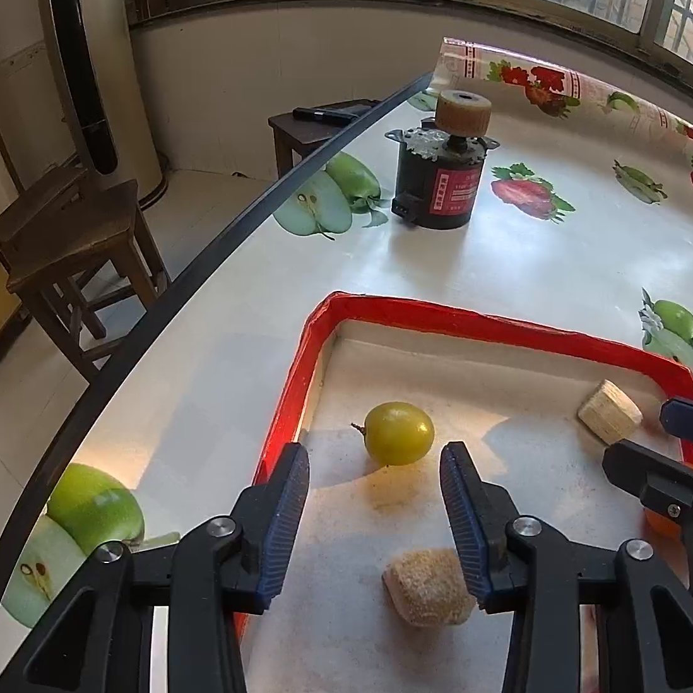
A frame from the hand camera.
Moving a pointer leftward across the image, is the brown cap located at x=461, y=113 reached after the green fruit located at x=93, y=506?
no
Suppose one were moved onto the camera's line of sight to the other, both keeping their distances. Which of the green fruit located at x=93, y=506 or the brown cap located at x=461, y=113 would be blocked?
the brown cap
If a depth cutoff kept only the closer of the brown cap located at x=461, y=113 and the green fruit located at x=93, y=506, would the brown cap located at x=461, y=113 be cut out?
yes
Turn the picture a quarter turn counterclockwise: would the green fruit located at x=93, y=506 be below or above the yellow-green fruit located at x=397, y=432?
below
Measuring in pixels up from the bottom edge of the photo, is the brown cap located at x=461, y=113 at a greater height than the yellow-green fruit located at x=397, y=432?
yes
